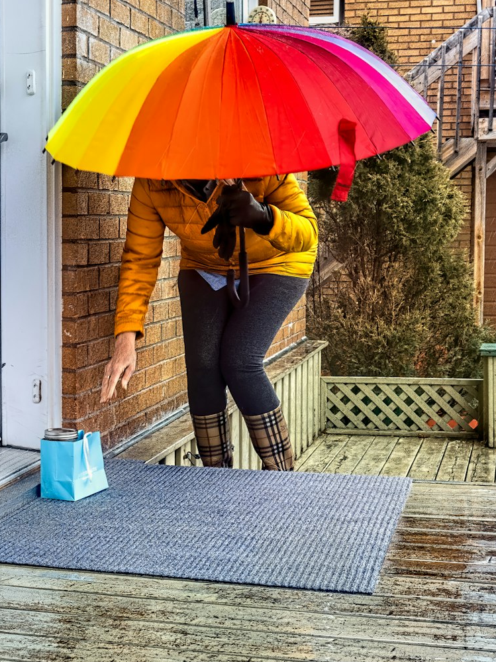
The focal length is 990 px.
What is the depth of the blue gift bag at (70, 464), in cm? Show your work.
Edges: (74, 430), (74, 500)
Actual span ≈ 21.4 cm
Span in pixels = 500 - 430 = 70 px
Distance = focal length * actual span / span in pixels = 990 * 21.4 / 70 = 302.7 cm
